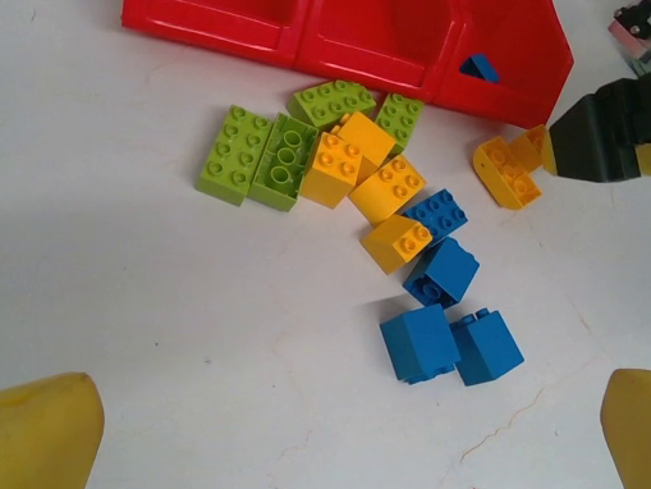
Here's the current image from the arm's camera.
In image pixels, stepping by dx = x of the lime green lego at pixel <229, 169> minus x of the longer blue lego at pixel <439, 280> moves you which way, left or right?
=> Left.
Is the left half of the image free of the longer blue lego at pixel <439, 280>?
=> Yes.
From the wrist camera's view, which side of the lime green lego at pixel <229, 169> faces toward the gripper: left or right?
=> Right.
